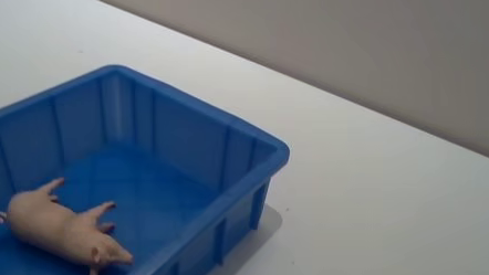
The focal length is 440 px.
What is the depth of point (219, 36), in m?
0.59
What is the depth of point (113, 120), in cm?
38.4
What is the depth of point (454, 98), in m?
0.46
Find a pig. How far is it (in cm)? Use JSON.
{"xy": [45, 224], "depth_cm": 27.7}
